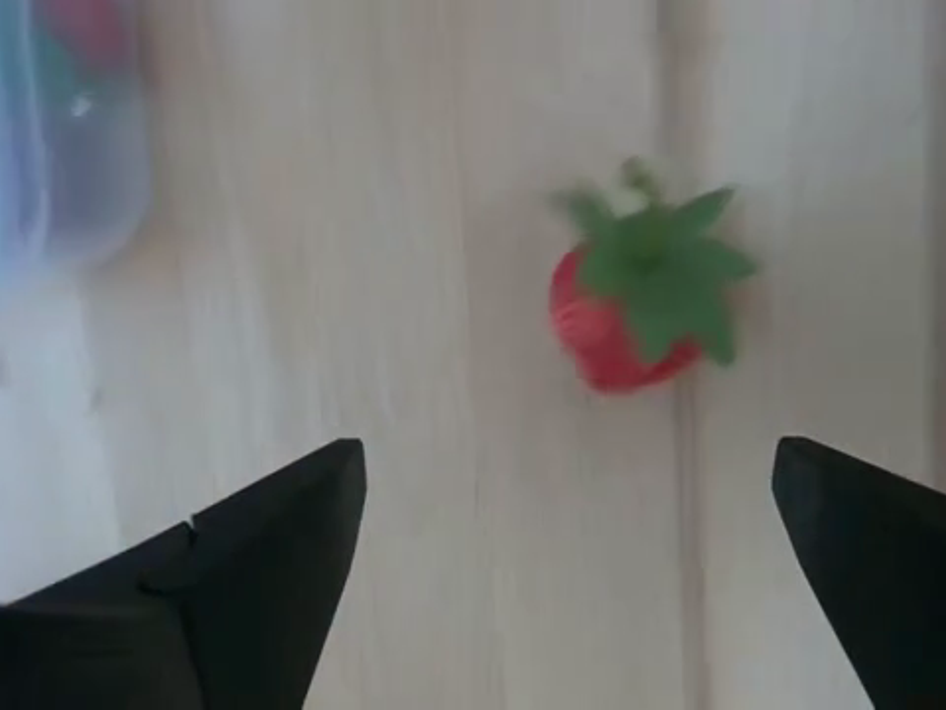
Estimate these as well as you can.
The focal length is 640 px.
The separation between the fingertips and the small red strawberry located at (x=641, y=318) measures 3.3 cm.
